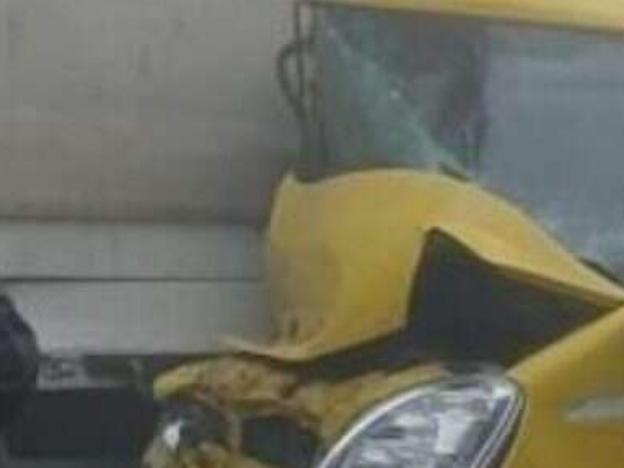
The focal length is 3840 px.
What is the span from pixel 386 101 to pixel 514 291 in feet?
3.17

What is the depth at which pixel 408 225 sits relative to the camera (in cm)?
875

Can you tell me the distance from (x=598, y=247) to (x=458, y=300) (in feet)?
1.14

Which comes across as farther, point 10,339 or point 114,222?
point 114,222

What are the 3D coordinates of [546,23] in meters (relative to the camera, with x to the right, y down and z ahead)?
(0.56, -0.50, 9.09)

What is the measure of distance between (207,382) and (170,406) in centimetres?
18

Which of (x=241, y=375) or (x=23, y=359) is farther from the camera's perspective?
(x=241, y=375)

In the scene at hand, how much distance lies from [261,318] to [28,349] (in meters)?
5.06

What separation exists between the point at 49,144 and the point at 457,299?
44.8 inches

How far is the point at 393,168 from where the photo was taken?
9119 mm

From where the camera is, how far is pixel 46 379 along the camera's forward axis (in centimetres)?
901

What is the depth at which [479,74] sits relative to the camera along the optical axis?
361 inches

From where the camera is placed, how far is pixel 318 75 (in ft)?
31.2

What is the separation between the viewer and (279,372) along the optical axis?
8.65m

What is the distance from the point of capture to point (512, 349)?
332 inches

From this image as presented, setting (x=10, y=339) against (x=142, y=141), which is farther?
(x=142, y=141)

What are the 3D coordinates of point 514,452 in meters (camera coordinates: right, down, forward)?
(0.43, 0.46, 8.12)

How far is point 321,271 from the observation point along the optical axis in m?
9.01

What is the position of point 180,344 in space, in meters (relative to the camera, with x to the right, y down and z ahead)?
(-0.32, 0.27, 9.32)

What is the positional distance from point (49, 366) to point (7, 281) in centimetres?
24

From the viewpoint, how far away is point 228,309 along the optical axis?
31.2 ft
